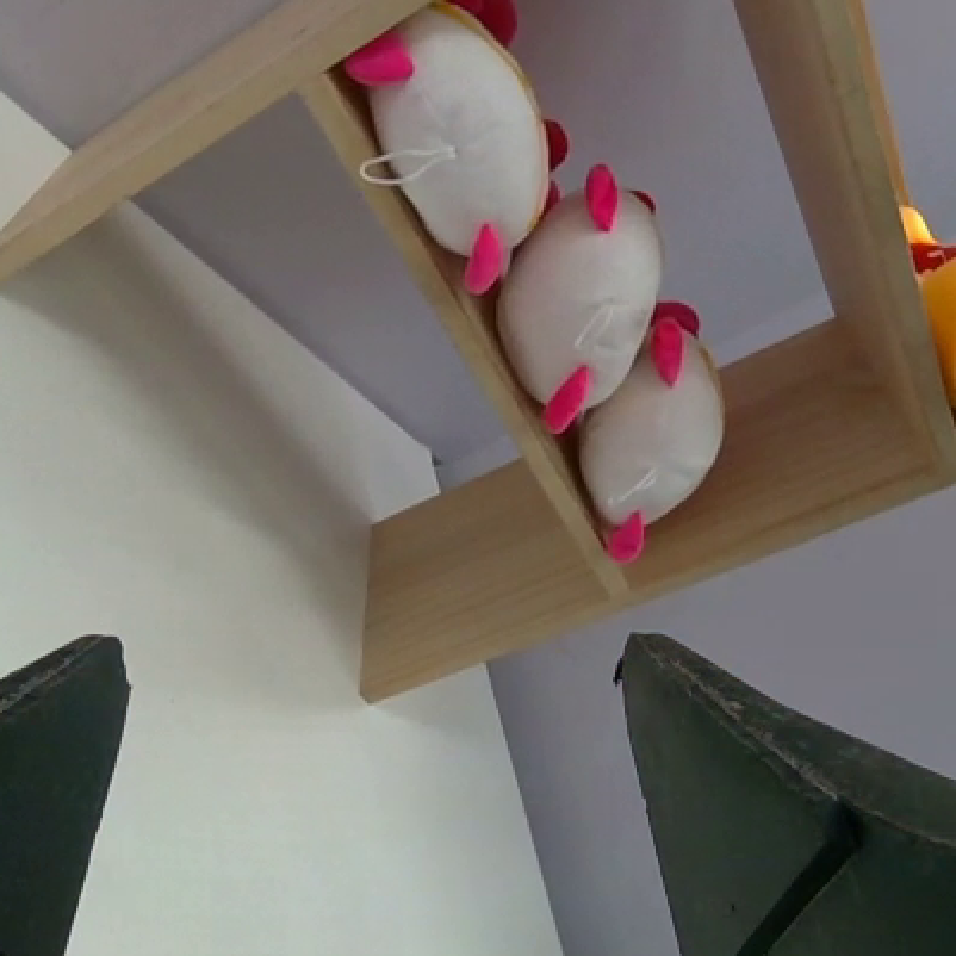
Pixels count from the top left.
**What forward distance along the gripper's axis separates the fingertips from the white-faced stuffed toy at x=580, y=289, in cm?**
32.5cm along the approach axis.

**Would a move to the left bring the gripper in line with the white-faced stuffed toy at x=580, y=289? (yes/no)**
No.

